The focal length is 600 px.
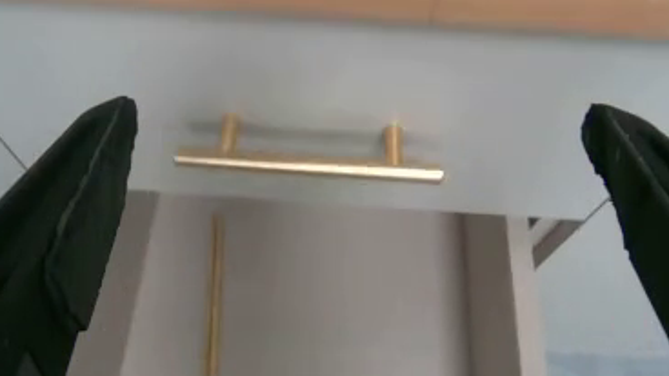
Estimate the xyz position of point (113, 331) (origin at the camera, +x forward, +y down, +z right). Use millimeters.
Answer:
(505, 119, -185)

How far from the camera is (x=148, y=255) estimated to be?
1.753ft

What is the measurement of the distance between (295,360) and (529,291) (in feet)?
0.639

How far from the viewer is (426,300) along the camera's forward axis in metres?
0.518

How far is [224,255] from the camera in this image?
53.3 cm

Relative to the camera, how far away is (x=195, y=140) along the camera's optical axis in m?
0.352

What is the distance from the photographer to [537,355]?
1.325ft

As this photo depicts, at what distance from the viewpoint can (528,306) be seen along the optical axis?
0.417 meters

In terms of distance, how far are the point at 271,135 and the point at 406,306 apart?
23.9cm

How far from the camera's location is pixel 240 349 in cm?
49.9

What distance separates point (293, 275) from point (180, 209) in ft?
0.401

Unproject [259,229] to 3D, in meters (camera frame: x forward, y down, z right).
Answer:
(0.543, 0.037, -0.069)

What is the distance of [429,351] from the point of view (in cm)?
50.4

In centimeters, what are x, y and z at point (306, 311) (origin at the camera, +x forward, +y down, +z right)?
(51.2, 10.3, -2.4)

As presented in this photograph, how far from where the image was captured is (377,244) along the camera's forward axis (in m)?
0.533

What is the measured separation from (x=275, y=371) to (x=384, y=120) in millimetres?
266
